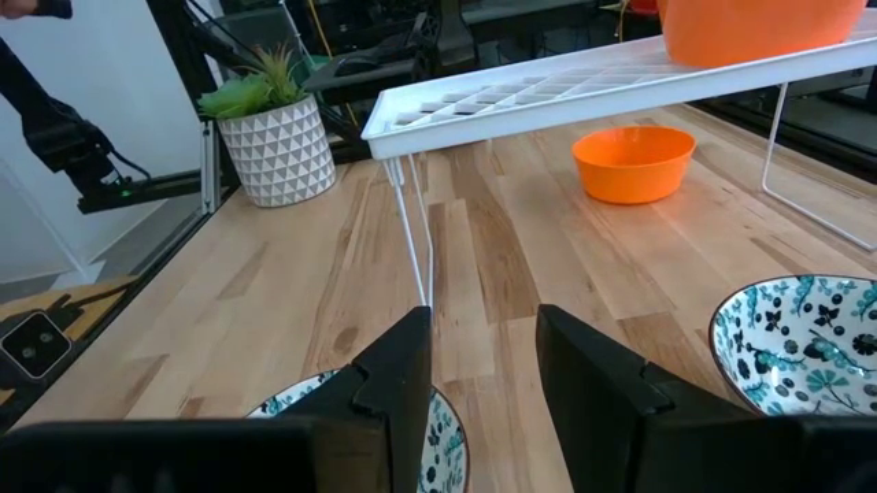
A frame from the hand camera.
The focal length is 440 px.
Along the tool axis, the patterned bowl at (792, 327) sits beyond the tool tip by 10.7cm.
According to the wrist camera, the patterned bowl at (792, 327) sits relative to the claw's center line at 6.7cm down.
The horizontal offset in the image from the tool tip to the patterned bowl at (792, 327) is 17.4cm to the right.
